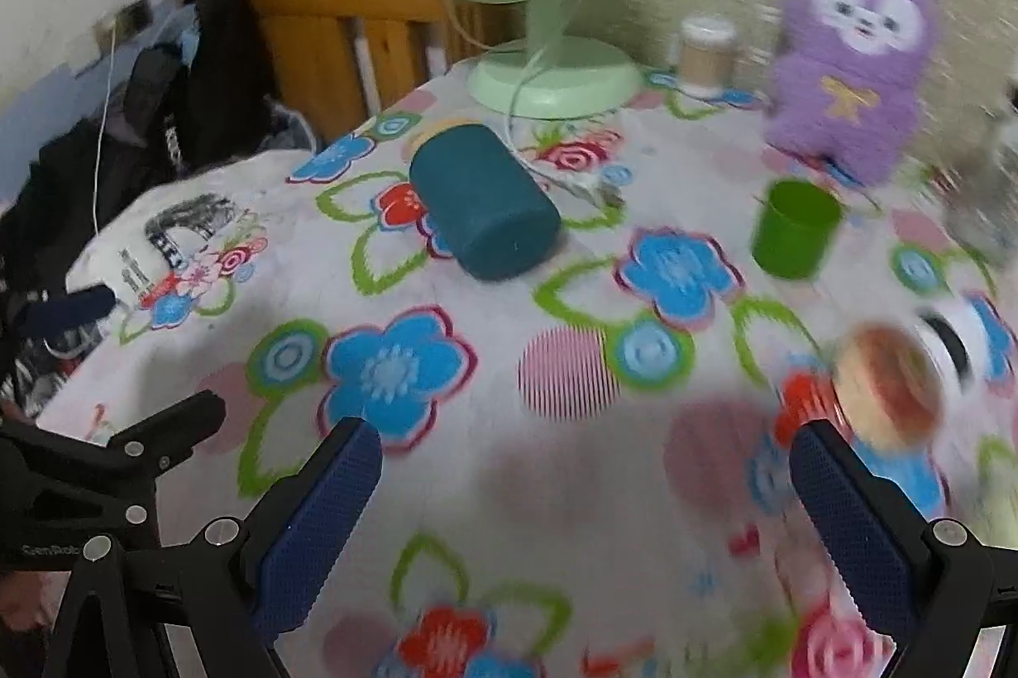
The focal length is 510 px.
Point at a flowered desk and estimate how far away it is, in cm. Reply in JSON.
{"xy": [589, 460], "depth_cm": 22.5}
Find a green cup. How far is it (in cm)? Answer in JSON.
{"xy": [795, 229], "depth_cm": 28.0}
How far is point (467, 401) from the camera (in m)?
0.245
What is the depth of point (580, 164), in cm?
38.8
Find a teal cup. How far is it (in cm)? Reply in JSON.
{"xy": [483, 204], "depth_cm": 27.5}
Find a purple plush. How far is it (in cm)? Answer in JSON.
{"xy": [853, 64], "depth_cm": 33.7}
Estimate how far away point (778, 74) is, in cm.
39.4
